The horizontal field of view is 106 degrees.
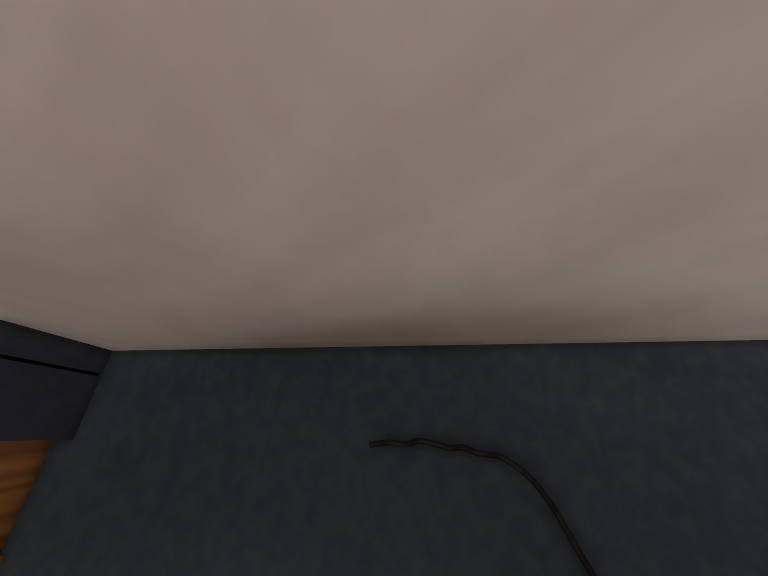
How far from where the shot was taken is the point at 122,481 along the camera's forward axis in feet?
2.72

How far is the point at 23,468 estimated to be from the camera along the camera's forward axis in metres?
0.83

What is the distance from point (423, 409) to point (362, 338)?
0.900 feet

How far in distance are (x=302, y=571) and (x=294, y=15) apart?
1028 millimetres

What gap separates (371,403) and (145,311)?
63.2 centimetres

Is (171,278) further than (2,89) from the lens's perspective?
Yes

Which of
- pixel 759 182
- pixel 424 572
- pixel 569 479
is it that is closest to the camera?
pixel 759 182

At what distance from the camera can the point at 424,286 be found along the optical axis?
0.56 metres

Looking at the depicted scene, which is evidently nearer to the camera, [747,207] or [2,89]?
[2,89]

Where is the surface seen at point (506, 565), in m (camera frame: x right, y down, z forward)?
(0.289, 0.654, 0.678)

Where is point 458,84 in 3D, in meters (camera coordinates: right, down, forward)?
(0.061, -0.167, 0.236)

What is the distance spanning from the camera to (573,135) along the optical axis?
0.903 ft

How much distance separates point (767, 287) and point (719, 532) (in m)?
0.58

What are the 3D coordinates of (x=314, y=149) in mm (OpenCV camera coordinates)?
(-70, -140, 291)

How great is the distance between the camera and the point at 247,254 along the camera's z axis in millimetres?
464

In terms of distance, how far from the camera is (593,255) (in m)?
0.46

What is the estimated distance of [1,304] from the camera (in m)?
0.66

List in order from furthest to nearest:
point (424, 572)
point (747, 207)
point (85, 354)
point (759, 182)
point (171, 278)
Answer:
1. point (85, 354)
2. point (424, 572)
3. point (171, 278)
4. point (747, 207)
5. point (759, 182)

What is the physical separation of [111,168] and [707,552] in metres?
1.32

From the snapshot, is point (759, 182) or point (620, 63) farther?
point (759, 182)

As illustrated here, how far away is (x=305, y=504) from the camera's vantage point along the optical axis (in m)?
0.77

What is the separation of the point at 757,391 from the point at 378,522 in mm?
1089

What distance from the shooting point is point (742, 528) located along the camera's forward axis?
0.67 meters
